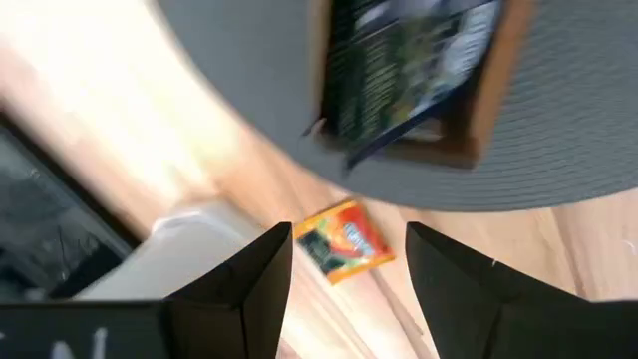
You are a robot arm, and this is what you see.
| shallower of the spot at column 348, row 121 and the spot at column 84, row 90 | The spot at column 348, row 121 |
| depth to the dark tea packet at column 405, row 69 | 12 cm |
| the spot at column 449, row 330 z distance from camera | 8 cm |
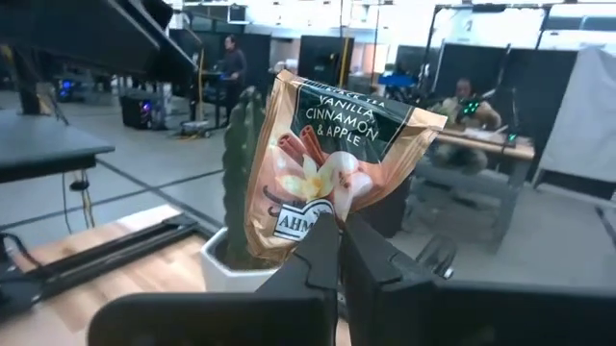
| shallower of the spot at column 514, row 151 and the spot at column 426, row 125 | The spot at column 426, row 125 |
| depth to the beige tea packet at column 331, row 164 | 11 cm |
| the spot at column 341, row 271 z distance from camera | 9 cm |
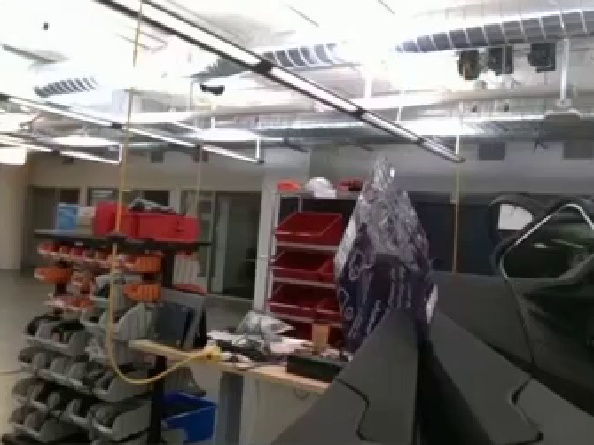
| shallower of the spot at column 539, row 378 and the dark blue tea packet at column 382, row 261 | The dark blue tea packet at column 382, row 261 |
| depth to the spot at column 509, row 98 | 469 cm |
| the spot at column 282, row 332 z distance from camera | 291 cm |
